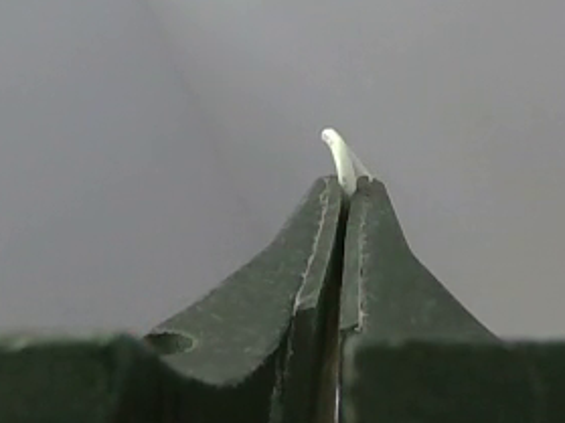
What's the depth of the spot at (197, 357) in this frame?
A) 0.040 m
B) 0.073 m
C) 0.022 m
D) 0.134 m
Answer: B) 0.073 m
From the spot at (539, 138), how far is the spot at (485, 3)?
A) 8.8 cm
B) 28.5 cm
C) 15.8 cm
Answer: C) 15.8 cm
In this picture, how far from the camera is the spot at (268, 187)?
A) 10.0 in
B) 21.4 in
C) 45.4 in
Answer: C) 45.4 in
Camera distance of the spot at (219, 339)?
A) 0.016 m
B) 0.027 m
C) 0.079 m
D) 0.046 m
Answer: C) 0.079 m
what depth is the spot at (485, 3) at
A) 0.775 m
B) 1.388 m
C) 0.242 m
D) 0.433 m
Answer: A) 0.775 m
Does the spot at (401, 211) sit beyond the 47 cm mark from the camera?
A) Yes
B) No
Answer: A) Yes
